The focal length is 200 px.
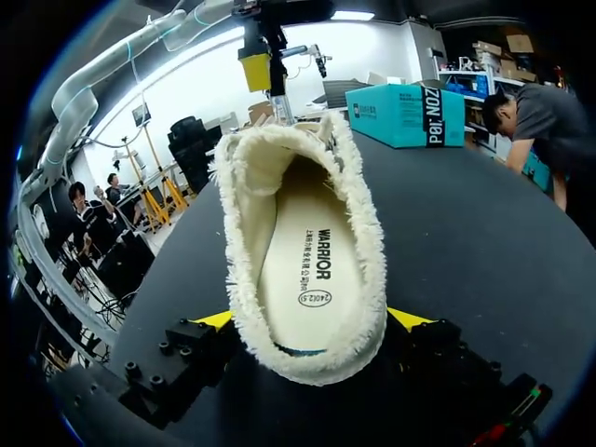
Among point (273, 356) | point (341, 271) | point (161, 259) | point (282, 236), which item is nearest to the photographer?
point (273, 356)

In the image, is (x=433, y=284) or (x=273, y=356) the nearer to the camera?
(x=273, y=356)

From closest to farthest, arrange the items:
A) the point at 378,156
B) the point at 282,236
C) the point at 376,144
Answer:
the point at 282,236 < the point at 378,156 < the point at 376,144

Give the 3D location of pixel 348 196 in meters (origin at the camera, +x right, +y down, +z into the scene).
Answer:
(0.020, -0.021, 0.100)

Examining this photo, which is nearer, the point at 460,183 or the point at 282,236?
the point at 282,236

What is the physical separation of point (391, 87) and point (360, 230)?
382 mm

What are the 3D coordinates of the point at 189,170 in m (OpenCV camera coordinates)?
(-1.166, -0.637, 1.556)

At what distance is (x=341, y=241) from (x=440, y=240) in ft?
0.34

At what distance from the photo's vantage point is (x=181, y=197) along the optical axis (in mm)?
2566

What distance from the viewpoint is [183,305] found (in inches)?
5.74

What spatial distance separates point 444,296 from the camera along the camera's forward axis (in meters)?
0.11

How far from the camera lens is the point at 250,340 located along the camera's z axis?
0.07 m

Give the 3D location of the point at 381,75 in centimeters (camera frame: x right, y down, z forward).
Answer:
(118.2, -267.3, 227.0)

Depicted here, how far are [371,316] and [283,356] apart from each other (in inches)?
1.57

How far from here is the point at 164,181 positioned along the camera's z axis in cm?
222.9

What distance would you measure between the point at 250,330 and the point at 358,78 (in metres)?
3.50

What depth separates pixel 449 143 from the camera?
0.35 meters

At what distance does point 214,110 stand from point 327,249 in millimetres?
3453

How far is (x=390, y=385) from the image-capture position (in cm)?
7.8

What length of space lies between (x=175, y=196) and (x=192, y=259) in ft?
10.06

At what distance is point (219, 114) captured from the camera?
2.46 m

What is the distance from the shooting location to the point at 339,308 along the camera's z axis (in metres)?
0.09
